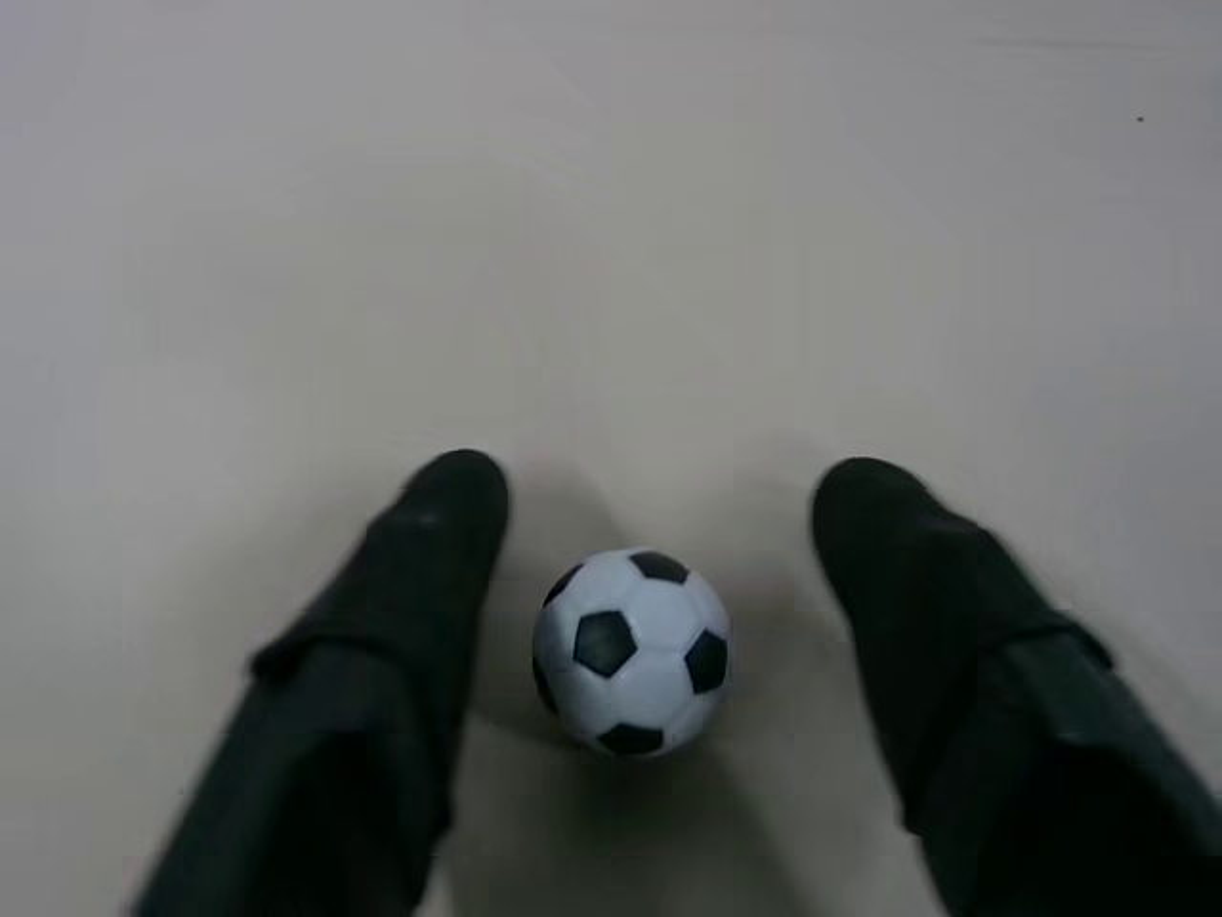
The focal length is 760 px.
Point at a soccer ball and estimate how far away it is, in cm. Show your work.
Pixel: (629, 654)
Opposite edges: (631, 551), (631, 755)
Size in the image = 755 - 551 = 204 px
Actual size: about 2.4 cm
Distance = focal length * actual size / size in the image = 760 * 2.4 / 204 = 8.9 cm
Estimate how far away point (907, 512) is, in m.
0.089
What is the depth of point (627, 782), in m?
0.086
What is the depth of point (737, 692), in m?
0.094
